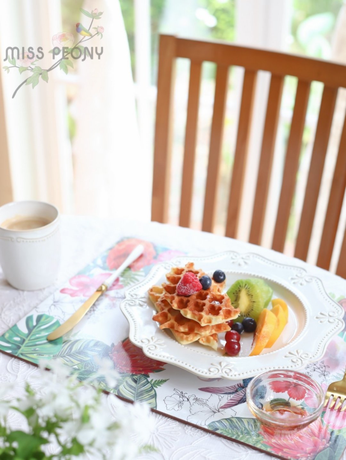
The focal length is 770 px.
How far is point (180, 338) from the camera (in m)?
0.902
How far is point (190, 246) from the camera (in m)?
1.151
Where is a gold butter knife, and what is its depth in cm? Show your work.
Position in the image: (94, 296)
Opposite edges: (49, 341), (143, 246)
Apparent size = √((143 − 49)² + (341 − 246)²) = 134 px
True size ≈ 16.9 cm
Depth = focal length × true size ÷ apparent size = 770 × 16.9 ÷ 134 = 97.1 cm
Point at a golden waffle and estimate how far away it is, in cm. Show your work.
Position in the image: (201, 300)
Opposite edges: (166, 277), (234, 318)
Apparent size = √((234 − 166)² + (318 − 277)²) = 79 px
True size ≈ 9.6 cm
Depth = focal length × true size ÷ apparent size = 770 × 9.6 ÷ 79 = 93.6 cm
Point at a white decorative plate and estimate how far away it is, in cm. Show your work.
Position in the image: (210, 361)
Opposite edges: (129, 321), (342, 315)
Apparent size = √((342 − 129)² + (321 − 315)²) = 213 px
True size ≈ 26.0 cm
Depth = focal length × true size ÷ apparent size = 770 × 26.0 ÷ 213 = 94.0 cm
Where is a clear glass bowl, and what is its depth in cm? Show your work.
Position in the image: (284, 399)
Opposite edges: (246, 394), (323, 405)
Apparent size = √((323 − 246)² + (405 − 394)²) = 78 px
True size ≈ 8.6 cm
Depth = focal length × true size ÷ apparent size = 770 × 8.6 ÷ 78 = 84.9 cm
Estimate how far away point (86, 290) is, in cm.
102.7
